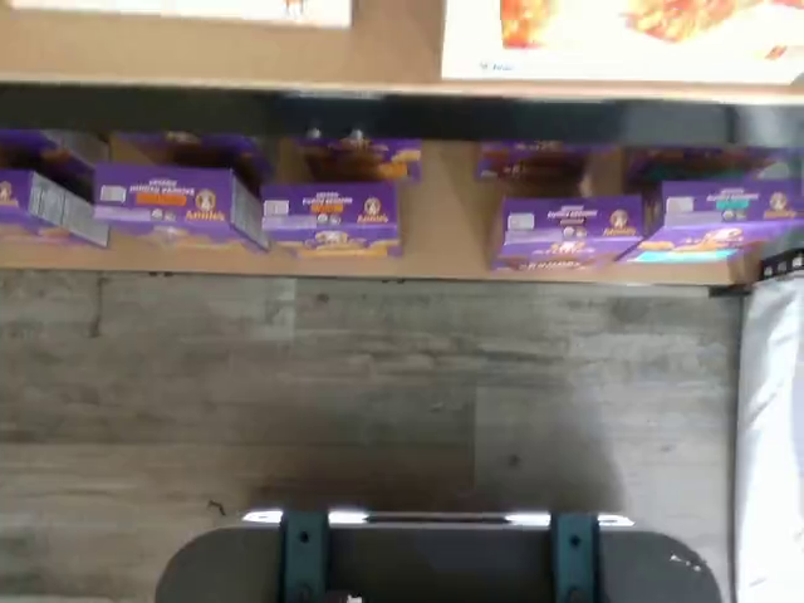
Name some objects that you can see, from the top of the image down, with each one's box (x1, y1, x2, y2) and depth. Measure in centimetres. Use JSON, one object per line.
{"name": "wooden shelf", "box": [0, 0, 804, 106], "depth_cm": 30.8}
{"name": "white food box", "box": [442, 0, 804, 84], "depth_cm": 26.7}
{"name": "purple snack box", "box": [0, 129, 109, 198], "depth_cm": 88.4}
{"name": "purple snack box", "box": [116, 132, 275, 193], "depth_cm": 86.2}
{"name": "purple snack box", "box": [296, 137, 422, 182], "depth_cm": 87.3}
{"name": "purple snack box", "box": [476, 141, 608, 181], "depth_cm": 86.5}
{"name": "wooden shelf", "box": [0, 142, 754, 285], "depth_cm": 95.6}
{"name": "purple snack box", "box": [95, 163, 268, 250], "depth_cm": 76.9}
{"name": "purple snack box", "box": [0, 170, 109, 247], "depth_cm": 79.1}
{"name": "purple snack box", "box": [622, 180, 804, 263], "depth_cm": 75.9}
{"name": "purple snack box", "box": [261, 183, 401, 258], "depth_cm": 76.6}
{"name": "purple snack box", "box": [492, 196, 643, 270], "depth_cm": 75.4}
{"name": "white plastic sheet", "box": [735, 273, 804, 603], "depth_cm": 96.7}

